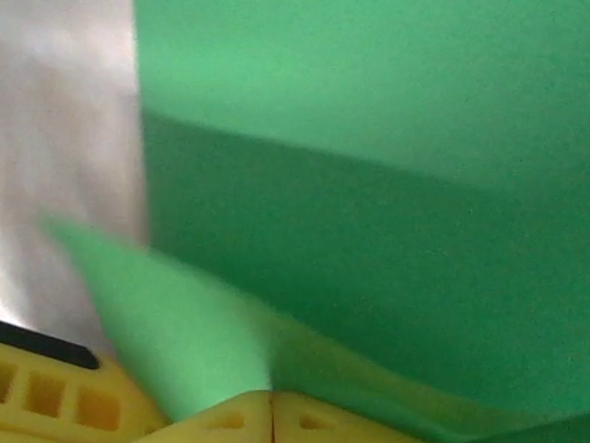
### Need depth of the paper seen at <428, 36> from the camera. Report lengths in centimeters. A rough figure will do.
The depth is 7 centimeters.

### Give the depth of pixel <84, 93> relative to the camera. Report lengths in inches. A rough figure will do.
The camera is 5 inches from pixel <84, 93>.

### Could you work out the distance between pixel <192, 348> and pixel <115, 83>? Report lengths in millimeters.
Straight line: 56 millimeters.

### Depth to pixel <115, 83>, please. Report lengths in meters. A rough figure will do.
0.11 meters.

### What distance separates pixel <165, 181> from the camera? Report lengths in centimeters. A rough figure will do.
That's 11 centimeters.

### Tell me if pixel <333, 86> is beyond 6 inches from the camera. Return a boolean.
False

